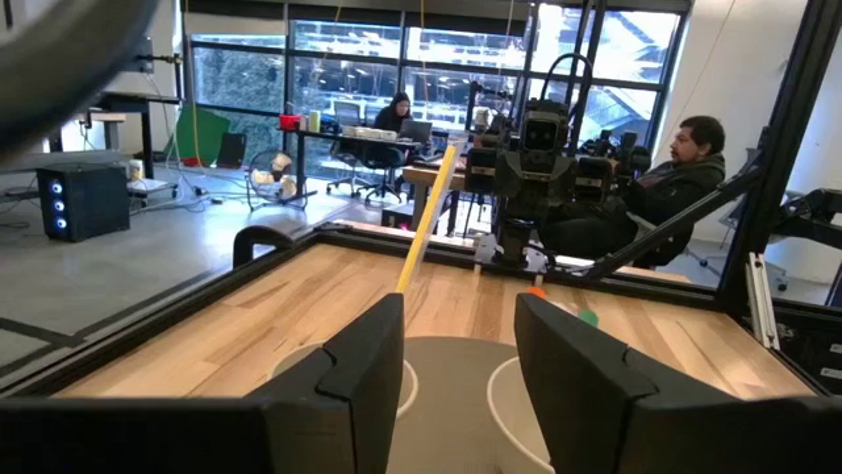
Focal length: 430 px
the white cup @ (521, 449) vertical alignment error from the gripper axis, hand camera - 15 cm down
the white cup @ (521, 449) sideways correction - 5 cm right
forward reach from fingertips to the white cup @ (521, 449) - 10 cm
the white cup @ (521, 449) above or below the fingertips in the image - below
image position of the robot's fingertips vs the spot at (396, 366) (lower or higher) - higher
